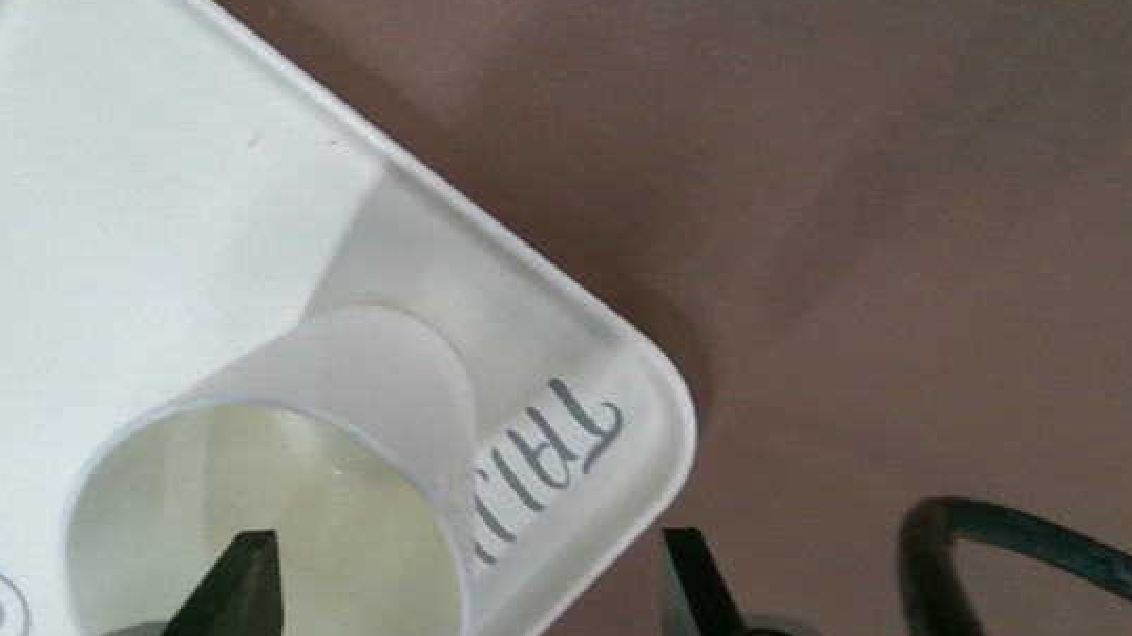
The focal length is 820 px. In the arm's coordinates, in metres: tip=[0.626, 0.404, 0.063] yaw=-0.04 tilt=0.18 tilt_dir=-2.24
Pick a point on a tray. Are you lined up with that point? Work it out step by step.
Tray: pixel (103, 194)
Going straight down, the gripper lands at: (467, 555)
Error right in the picture ≈ -0.106 m
Error up in the picture ≈ 0.064 m
Picture right, in the arm's axes = (cos(yaw), sin(yaw)) = (cos(-0.04), sin(-0.04)) = (0.999, -0.040)
Picture up, in the arm's axes = (-sin(yaw), cos(yaw)) = (0.040, 0.999)
Move = error right × picture right + error up × picture up = -0.106 × (0.999, -0.040) + 0.064 × (0.040, 0.999) = (-0.103, 0.068) m
Target = tip + move = (0.626, 0.404) + (-0.103, 0.068) = (0.523, 0.472) m
Length of the move = √((-0.103)² + 0.068²) = 0.123 m
Lined up (within 0.02 m)? 0.123 ≥ 0.02, so no
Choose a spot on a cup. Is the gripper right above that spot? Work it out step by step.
Cup: pixel (253, 450)
Going straight down, the gripper lands at: (467, 555)
Error right in the picture ≈ -0.062 m
Error up in the picture ≈ 0.001 m
Picture right, in the arm's axes = (cos(yaw), sin(yaw)) = (cos(-0.04), sin(-0.04)) = (0.999, -0.040)
Picture up, in the arm's axes = (-sin(yaw), cos(yaw)) = (0.040, 0.999)
Move = error right × picture right + error up × picture up = -0.062 × (0.999, -0.040) + 0.001 × (0.040, 0.999) = (-0.062, 0.003) m
Target = tip + move = (0.626, 0.404) + (-0.062, 0.003) = (0.564, 0.407) m
Length of the move = √((-0.062)² + 0.003²) = 0.062 m
Lined up (within 0.02 m)? 0.062 ≥ 0.02, so no
